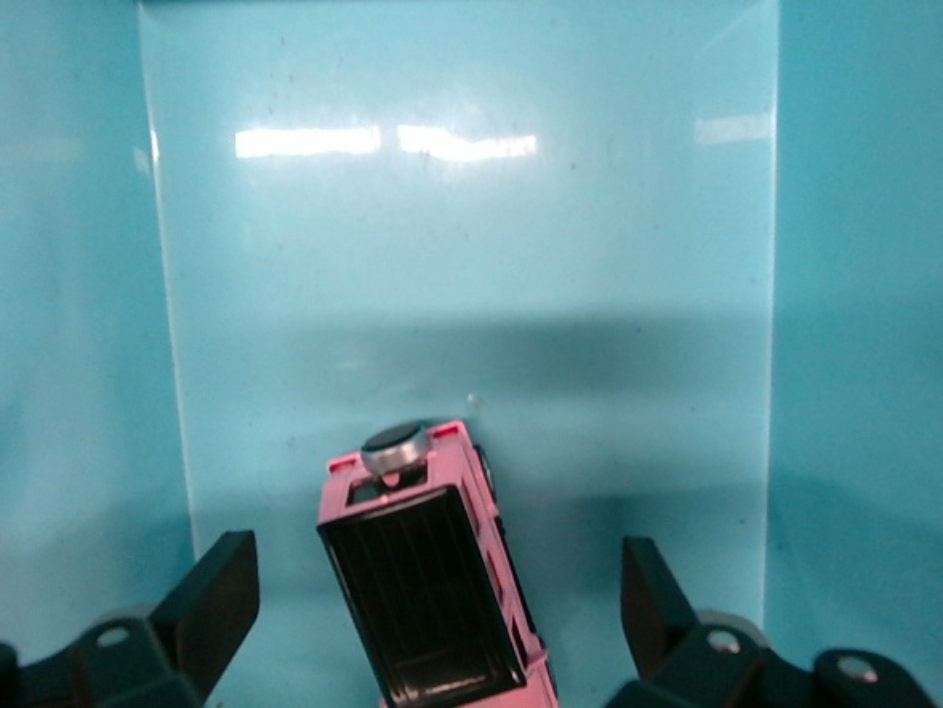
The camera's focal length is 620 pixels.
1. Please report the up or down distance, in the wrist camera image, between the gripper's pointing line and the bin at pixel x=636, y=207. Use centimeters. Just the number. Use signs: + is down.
-9.5
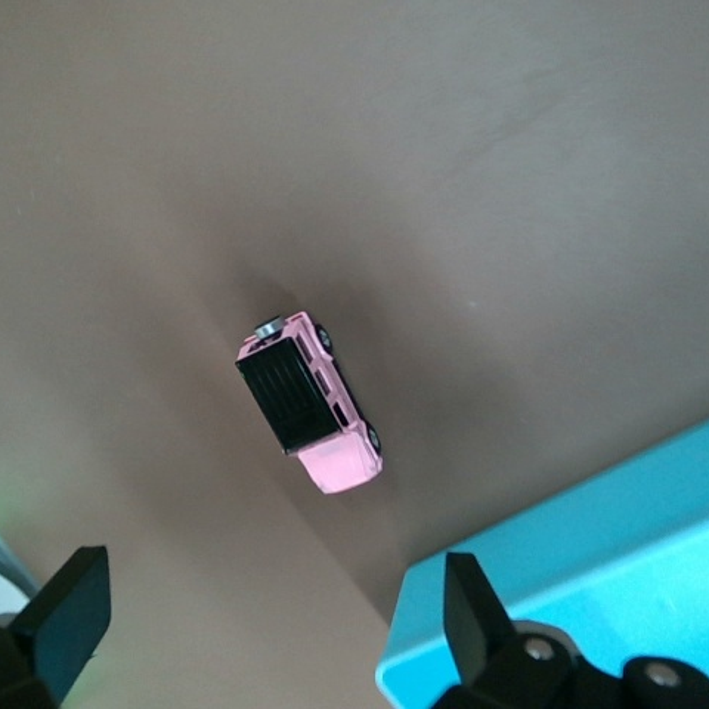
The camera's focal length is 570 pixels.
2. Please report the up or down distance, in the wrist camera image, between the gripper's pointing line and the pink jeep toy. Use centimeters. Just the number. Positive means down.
-3.1
